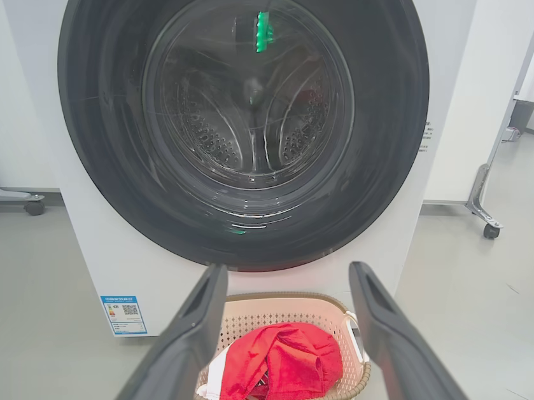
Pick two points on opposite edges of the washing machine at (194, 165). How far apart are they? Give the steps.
Physical size ~ 60.9 cm
Opposite edges: (52, 165), (431, 165)
Size in the image = 431 - 52 = 379 px
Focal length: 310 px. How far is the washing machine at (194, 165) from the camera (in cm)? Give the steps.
Depth = focal length * physical size / size in the image = 310 * 60.9 / 379 = 49.8 cm
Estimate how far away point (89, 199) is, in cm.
50.7
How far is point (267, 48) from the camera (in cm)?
43.5
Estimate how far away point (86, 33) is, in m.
0.385
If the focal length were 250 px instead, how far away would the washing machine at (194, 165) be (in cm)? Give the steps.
Depth = focal length * physical size / size in the image = 250 * 60.9 / 379 = 40.2 cm
